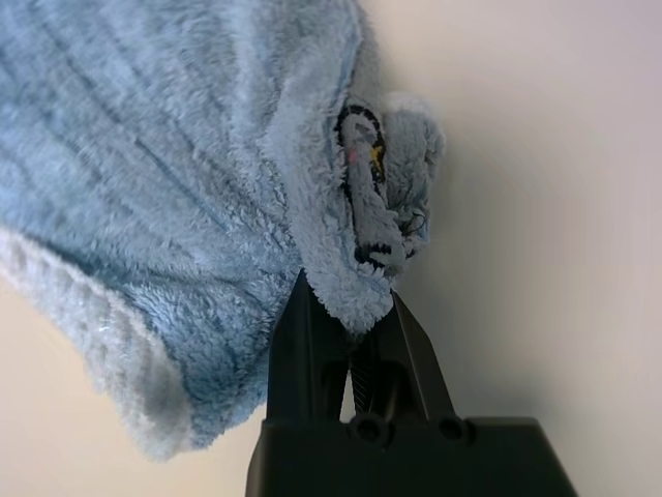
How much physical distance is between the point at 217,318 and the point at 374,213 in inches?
1.97

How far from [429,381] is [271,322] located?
48 millimetres

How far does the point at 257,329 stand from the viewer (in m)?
0.113

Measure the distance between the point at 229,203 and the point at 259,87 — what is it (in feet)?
0.107

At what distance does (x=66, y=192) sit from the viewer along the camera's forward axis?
4.48 inches

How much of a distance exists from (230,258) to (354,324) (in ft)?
0.137

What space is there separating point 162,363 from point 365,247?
61 mm

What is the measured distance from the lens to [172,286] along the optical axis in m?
0.110

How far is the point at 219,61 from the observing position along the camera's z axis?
0.375ft

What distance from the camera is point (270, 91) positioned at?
0.357ft

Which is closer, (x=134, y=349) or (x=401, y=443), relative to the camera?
(x=401, y=443)

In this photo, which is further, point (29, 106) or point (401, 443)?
point (29, 106)

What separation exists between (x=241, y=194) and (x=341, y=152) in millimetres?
33

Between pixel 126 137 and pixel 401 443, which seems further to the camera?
pixel 126 137

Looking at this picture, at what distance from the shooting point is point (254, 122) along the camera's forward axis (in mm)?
111

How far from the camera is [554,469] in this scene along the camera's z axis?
6.1cm

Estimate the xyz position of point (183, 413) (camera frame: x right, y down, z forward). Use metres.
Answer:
(-0.039, 0.045, 0.111)

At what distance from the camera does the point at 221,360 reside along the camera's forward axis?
0.111 m

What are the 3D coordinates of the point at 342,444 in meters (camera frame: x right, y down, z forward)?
(0.003, 0.031, 0.063)

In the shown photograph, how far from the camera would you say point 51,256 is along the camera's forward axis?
0.371 feet

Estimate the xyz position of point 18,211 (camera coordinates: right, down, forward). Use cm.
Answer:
(-8.8, -1.0, 11.6)
